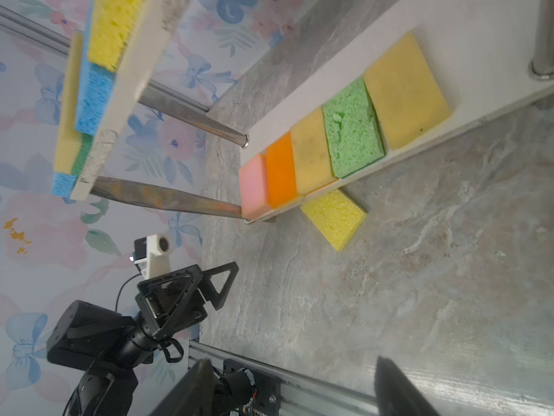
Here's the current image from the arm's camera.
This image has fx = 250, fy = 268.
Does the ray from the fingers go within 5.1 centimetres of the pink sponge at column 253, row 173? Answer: Nope
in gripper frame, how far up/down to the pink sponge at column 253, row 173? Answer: Down: 4.4 centimetres
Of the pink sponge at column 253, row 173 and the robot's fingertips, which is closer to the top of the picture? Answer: The pink sponge at column 253, row 173
